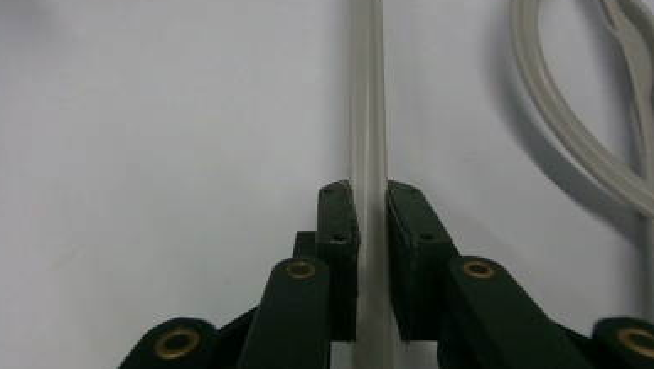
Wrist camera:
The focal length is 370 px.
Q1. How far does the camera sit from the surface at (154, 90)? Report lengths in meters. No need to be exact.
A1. 0.14

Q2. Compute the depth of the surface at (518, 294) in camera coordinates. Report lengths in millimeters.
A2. 62

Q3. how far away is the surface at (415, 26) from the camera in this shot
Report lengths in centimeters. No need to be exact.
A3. 13

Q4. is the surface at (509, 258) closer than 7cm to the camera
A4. no

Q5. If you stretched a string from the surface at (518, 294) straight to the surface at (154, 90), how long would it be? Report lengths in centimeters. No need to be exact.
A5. 14

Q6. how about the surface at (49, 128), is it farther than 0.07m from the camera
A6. yes

